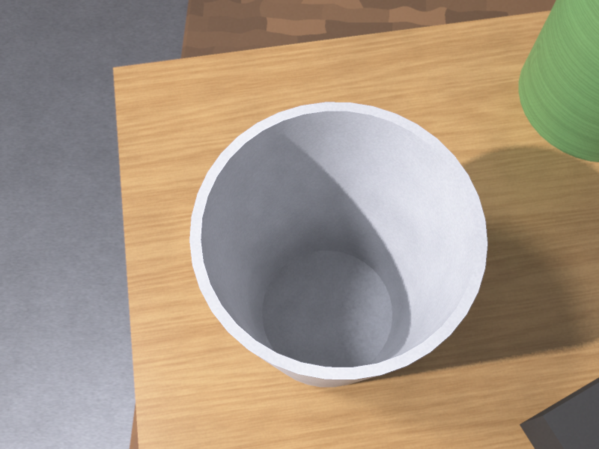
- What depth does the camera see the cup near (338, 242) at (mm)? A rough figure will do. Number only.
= 274
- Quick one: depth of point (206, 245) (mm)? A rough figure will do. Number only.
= 195
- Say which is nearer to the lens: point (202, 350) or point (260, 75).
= point (202, 350)
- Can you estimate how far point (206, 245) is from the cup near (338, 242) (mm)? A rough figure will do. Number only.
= 89
